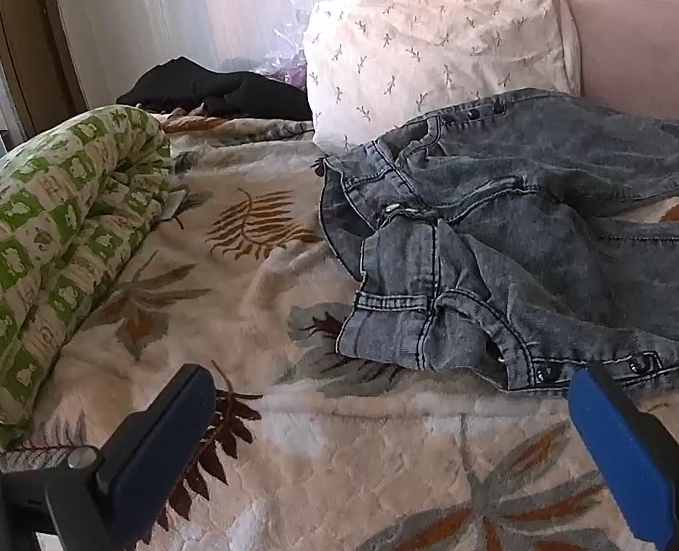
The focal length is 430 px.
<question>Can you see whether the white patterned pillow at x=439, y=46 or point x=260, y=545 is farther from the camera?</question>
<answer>The white patterned pillow at x=439, y=46</answer>
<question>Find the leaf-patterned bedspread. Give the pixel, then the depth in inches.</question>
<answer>x=370, y=494, 9 inches</answer>
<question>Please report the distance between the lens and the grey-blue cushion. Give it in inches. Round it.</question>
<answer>I don't see the grey-blue cushion anywhere in the frame.</answer>
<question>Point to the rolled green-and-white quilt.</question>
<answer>x=32, y=266</answer>
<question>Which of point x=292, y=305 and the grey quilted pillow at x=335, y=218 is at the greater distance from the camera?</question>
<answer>I don't see the grey quilted pillow anywhere in the frame.</answer>
